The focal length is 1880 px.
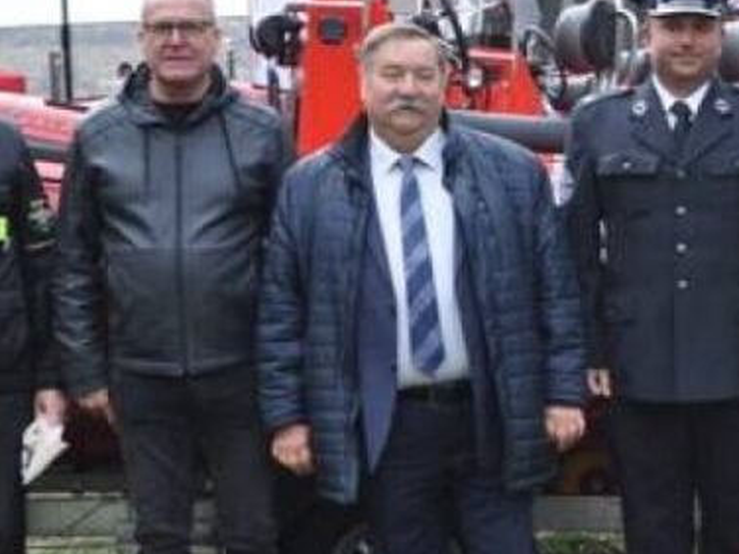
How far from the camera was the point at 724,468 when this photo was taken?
178 inches

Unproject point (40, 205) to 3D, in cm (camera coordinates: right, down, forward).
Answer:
(-80, -18, 477)

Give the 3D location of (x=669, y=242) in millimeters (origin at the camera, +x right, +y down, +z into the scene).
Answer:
(715, -83, 4452)

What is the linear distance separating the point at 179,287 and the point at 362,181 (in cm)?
50

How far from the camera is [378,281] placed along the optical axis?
4.51 metres

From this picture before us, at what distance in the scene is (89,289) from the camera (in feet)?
15.3

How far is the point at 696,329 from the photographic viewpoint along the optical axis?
14.5 ft

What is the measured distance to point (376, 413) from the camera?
14.8 feet

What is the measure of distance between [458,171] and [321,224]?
352 mm

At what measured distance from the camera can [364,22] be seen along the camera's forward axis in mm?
5786

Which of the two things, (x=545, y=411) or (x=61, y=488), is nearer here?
(x=545, y=411)

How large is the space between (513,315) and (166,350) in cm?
83

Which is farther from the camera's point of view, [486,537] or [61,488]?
[61,488]

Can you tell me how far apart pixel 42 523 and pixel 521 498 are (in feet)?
4.85

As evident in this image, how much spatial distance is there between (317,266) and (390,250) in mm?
176

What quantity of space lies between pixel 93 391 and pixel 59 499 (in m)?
0.83

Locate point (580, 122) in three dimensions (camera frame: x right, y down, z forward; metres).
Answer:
(0.52, -0.38, 4.62)

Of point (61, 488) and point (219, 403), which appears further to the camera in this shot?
point (61, 488)

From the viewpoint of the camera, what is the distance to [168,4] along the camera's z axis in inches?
180

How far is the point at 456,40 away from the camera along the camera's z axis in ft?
20.9

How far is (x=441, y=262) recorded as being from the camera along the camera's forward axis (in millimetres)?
4499
